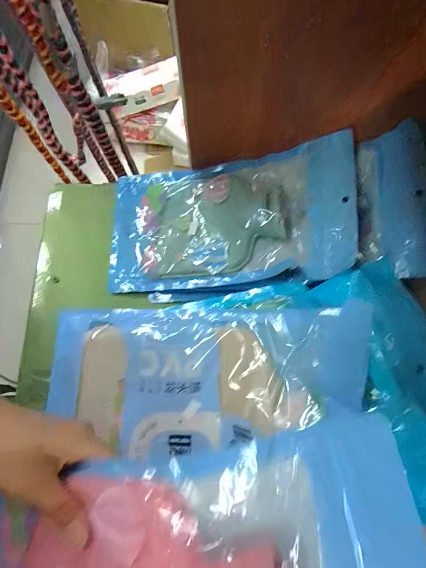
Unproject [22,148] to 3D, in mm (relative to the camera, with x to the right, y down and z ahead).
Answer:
(-754, -538, 1186)

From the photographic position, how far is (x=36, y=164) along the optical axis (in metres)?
1.237

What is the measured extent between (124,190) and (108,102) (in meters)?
0.116

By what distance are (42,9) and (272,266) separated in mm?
353

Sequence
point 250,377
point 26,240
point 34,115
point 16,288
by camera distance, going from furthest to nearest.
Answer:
point 16,288 > point 26,240 > point 34,115 > point 250,377

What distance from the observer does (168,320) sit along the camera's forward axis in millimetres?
361

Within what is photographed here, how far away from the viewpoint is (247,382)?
317 mm

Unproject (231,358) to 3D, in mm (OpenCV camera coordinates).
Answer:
(21, 82, 328)

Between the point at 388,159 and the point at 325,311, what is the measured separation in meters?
0.207

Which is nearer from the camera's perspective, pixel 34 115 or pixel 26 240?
pixel 34 115

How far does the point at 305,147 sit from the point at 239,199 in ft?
0.357

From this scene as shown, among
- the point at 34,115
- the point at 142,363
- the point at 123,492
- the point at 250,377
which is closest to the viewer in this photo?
the point at 123,492

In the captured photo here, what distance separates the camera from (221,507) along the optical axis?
0.593ft

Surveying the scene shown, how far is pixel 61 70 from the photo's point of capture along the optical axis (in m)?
0.346

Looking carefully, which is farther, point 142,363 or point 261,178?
point 261,178

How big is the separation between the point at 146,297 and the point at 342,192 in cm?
29.2

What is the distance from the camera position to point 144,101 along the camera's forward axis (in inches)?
47.90

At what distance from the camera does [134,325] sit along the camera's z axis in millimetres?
363

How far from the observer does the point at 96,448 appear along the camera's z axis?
0.678 ft

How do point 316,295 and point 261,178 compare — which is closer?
point 316,295

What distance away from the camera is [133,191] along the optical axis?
0.461m

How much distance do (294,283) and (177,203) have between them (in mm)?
210

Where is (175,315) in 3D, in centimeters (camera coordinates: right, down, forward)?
(-4.5, 3.8, 36.2)
